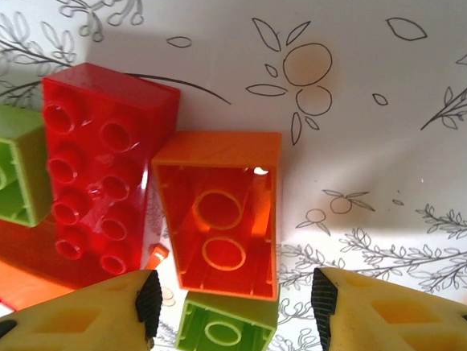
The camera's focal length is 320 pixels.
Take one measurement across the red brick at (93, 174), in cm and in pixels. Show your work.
True size ≈ 6.3 cm
Opposite edges: (74, 259), (116, 72)
Size in the image = sqrt((116 - 74)^2 + (259 - 72)^2) = 192 px
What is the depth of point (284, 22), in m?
0.079
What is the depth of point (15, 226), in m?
0.109
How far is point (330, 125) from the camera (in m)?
0.090
